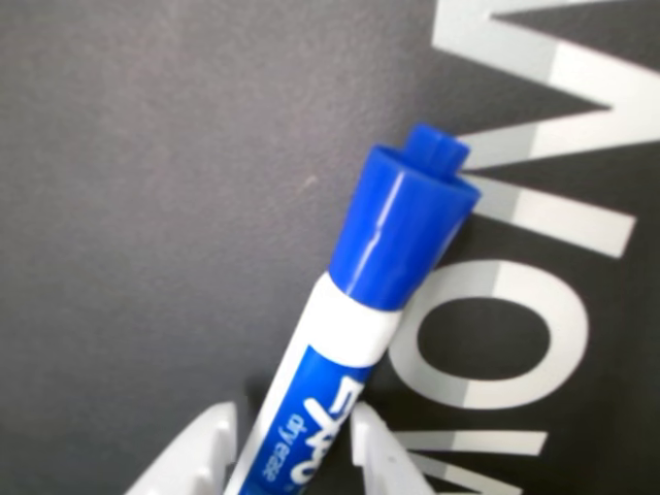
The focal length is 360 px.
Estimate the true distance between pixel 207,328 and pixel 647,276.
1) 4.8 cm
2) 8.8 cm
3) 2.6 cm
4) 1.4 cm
2)
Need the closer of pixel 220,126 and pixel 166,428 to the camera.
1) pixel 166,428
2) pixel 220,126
2)
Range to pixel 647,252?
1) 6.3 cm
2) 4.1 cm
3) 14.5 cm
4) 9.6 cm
1)
